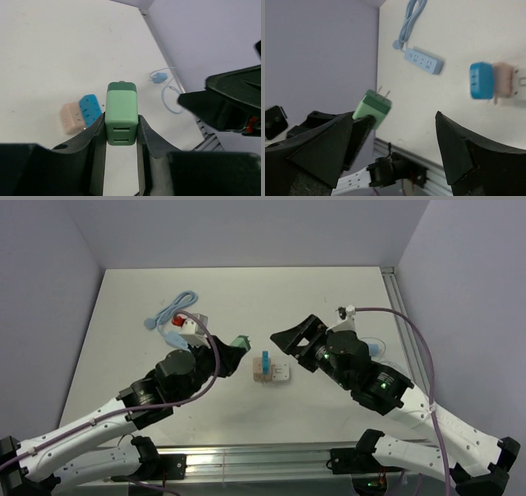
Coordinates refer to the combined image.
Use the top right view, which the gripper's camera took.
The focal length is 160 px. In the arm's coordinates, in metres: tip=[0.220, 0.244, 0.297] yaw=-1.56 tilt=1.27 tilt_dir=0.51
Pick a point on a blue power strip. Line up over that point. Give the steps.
Blue power strip: at (424, 61)
Where the gripper would land: (525, 116)
Offset right in the picture ≈ -0.244 m
Offset up in the picture ≈ 0.172 m
Picture right, in the arm's axes = (cos(yaw), sin(yaw)) = (cos(-1.56), sin(-1.56)) = (0.011, -1.000)
Picture up, in the arm's axes = (-sin(yaw), cos(yaw)) = (1.000, 0.011)
Move = offset right × picture right + offset up × picture up = -0.244 × (0.011, -1.000) + 0.172 × (1.000, 0.011) = (0.169, 0.246) m
New position = tip + move = (0.220, 0.244) + (0.169, 0.246) = (0.389, 0.490) m
Length of the move = √(0.169² + 0.246²) = 0.298 m
Already lined up (within 0.02 m)? 0.298 ≥ 0.02, so no
